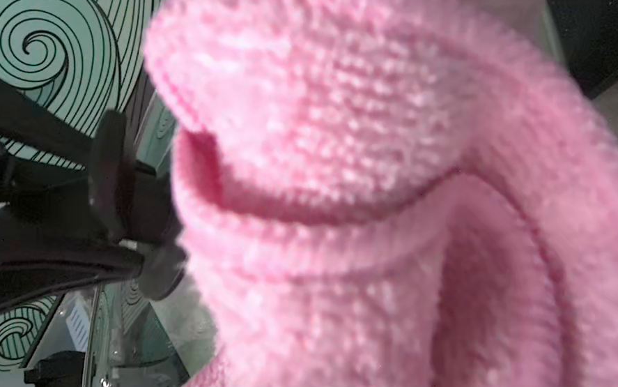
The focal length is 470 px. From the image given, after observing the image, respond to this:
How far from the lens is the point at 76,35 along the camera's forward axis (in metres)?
0.61

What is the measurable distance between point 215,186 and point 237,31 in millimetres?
19

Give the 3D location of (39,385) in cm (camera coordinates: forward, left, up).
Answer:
(44.0, 23.3, -15.2)

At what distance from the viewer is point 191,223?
6.2 centimetres

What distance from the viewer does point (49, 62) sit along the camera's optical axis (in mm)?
611

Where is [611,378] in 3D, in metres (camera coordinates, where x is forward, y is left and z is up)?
(0.065, -0.040, -0.023)

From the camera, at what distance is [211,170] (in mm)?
61

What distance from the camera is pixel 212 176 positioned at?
0.06m

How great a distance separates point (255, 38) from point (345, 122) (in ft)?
0.05

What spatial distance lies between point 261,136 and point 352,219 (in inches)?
0.57

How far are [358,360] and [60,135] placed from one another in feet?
0.51

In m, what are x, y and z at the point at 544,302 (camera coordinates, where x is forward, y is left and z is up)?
(0.067, -0.033, -0.014)

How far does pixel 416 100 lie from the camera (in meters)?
0.05

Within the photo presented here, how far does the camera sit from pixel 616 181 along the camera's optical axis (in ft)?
0.20

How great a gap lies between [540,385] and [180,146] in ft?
0.18

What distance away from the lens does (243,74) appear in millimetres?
55

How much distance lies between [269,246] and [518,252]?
0.04 metres

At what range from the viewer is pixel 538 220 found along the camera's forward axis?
67mm
